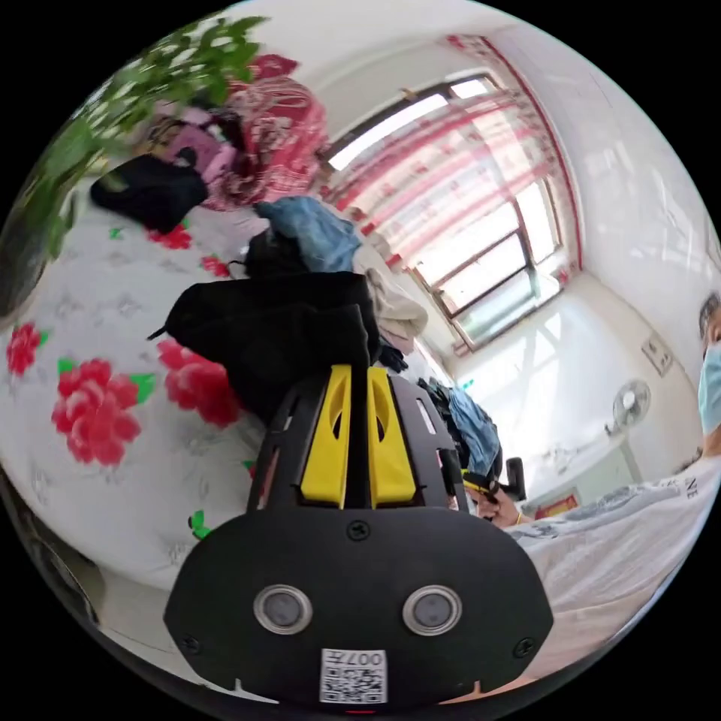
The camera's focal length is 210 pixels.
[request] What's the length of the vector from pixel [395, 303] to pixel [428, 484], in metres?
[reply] approx. 0.66 m
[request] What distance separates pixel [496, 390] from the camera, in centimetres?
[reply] approx. 204 cm
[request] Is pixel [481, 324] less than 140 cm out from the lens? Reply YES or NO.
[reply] NO
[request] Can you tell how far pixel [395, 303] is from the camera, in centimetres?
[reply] approx. 67 cm
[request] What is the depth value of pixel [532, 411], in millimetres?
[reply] approx. 1655 mm
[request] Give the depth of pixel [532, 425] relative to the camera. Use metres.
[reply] approx. 1.61 m
